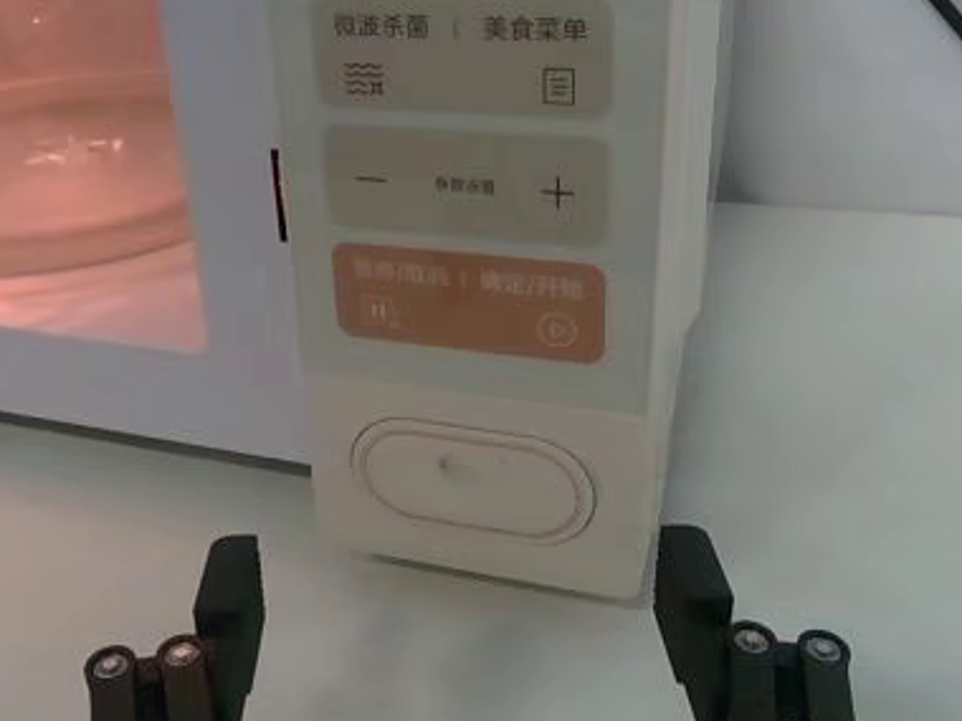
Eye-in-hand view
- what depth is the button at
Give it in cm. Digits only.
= 22.6
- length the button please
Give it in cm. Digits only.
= 5.6
